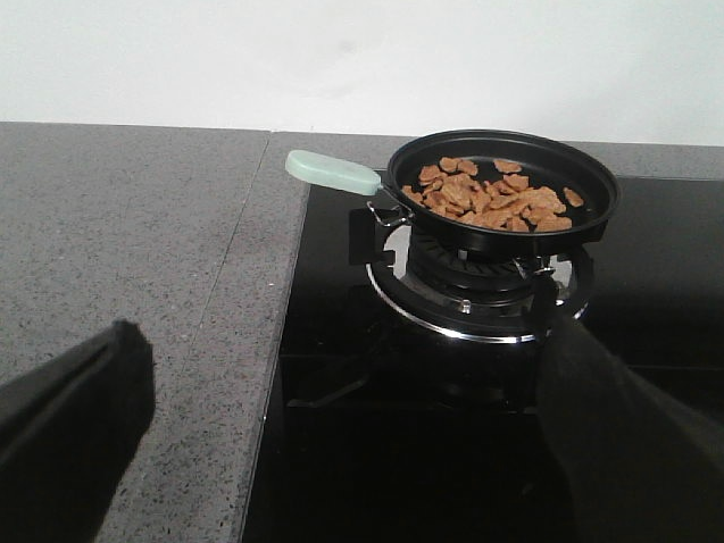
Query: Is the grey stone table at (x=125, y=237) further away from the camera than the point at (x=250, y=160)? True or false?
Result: false
